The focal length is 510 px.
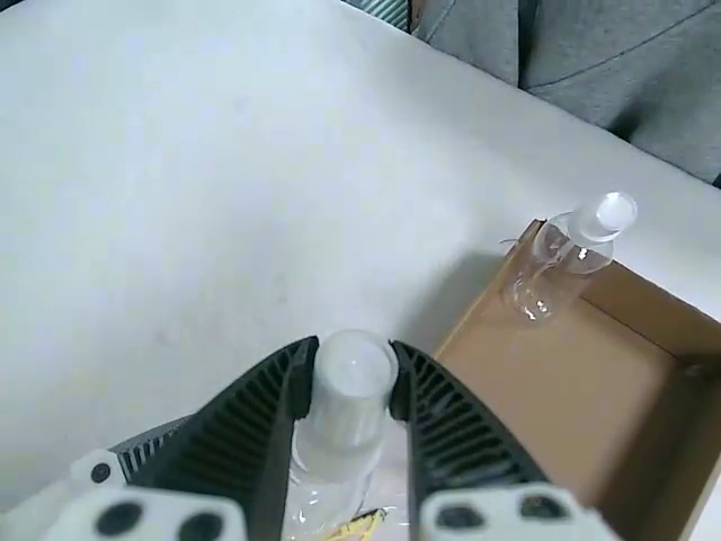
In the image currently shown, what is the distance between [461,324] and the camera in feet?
0.983

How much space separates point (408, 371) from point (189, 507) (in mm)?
62

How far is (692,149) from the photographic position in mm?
386

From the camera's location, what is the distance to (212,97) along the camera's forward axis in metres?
0.426

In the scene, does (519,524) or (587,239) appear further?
(587,239)

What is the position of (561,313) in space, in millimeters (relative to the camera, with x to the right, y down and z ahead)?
(130, 29, 345)

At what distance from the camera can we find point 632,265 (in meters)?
0.365

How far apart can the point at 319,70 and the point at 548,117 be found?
0.198 m

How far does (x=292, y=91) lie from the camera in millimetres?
430

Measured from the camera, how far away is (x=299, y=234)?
14.72 inches

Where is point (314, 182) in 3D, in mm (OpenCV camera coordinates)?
(-43, -69, 393)

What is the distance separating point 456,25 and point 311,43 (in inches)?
5.03

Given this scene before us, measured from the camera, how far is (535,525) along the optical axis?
74mm

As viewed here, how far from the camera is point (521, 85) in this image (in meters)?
0.439

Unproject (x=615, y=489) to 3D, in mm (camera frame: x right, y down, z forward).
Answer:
(145, 130, 302)

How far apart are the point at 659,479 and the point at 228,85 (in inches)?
16.79

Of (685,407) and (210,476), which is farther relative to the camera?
(685,407)

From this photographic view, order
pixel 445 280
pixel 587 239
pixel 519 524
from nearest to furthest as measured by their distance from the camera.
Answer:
1. pixel 519 524
2. pixel 587 239
3. pixel 445 280

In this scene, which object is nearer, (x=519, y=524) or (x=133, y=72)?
(x=519, y=524)

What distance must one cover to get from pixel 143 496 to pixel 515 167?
14.81 inches

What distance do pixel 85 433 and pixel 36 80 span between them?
306 mm

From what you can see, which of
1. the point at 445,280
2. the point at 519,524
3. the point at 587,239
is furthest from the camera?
the point at 445,280

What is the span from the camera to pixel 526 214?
1.256ft
